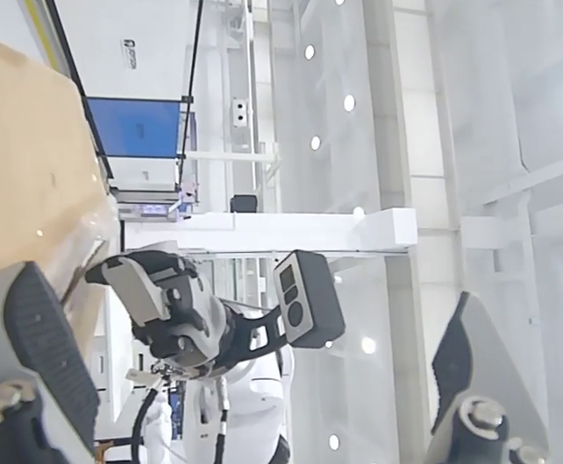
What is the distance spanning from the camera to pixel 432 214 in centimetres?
575.0

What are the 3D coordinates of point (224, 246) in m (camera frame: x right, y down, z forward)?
(-0.802, 0.206, 5.918)

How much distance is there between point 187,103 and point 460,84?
3.726 metres

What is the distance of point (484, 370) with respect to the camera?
0.093 meters

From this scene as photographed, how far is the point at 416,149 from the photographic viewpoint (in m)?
5.803

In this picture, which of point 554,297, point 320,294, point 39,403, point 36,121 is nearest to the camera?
point 39,403

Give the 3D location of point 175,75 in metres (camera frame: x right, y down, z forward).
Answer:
(-0.908, -1.346, 3.668)

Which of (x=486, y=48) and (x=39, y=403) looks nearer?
(x=39, y=403)

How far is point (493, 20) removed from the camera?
5.316 metres

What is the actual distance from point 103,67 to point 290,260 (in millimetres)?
3784

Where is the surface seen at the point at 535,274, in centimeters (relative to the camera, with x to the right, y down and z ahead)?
(289.6, 49.3, 489.3)

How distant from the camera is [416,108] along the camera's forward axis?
5.882 metres

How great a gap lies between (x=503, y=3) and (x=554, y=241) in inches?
111.67

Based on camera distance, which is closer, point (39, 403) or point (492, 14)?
point (39, 403)

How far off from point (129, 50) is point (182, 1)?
2.274 feet

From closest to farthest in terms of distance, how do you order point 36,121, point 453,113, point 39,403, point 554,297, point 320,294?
point 39,403
point 36,121
point 320,294
point 554,297
point 453,113

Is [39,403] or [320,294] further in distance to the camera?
[320,294]

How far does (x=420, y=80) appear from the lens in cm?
595.2

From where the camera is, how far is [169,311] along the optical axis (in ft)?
0.884

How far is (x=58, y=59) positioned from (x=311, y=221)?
3627 mm

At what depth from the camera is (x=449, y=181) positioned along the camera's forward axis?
584.7cm

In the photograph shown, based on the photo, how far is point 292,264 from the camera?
0.994 ft

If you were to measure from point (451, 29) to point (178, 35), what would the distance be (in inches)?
165.74
